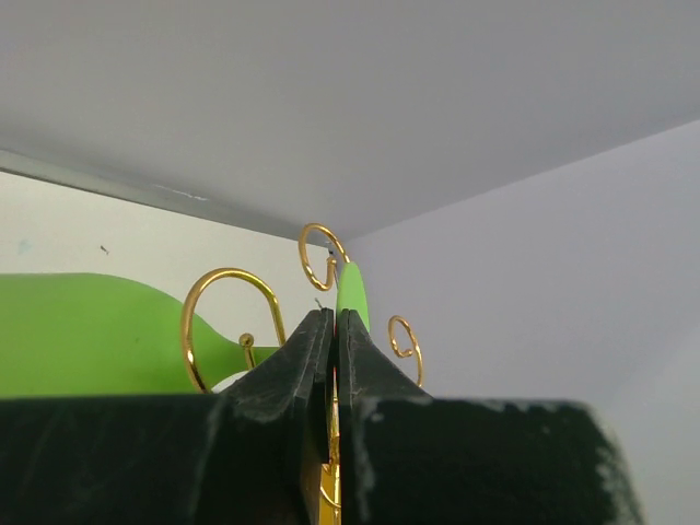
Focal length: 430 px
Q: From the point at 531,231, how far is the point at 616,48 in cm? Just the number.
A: 44.6
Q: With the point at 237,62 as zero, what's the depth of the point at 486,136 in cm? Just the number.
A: 27.4
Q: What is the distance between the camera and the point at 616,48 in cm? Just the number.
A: 52.0
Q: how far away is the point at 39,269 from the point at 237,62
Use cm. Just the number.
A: 28.7
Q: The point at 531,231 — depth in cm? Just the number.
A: 91.8
